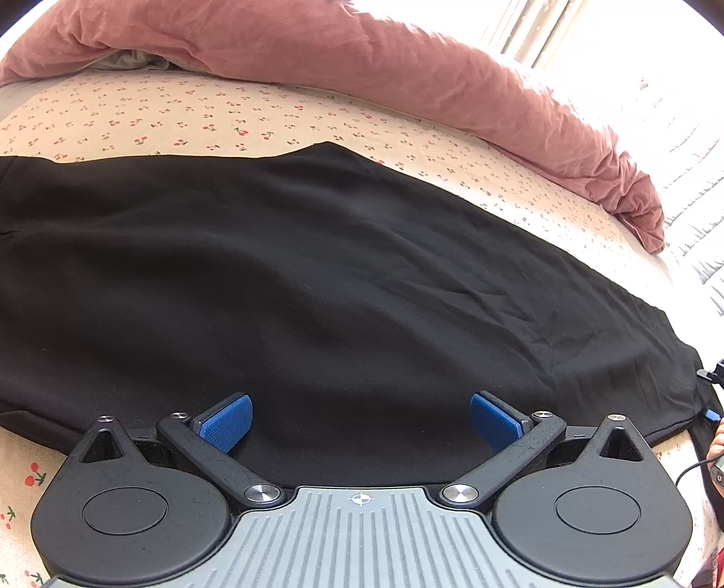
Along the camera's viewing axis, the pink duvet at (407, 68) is 16 in out.
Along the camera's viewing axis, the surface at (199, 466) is 3 in out.
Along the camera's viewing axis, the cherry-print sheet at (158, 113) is 11 in out.
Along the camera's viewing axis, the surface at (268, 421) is 6 in out.
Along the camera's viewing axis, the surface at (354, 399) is 7 in out.
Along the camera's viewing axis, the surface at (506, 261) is 12 in out.
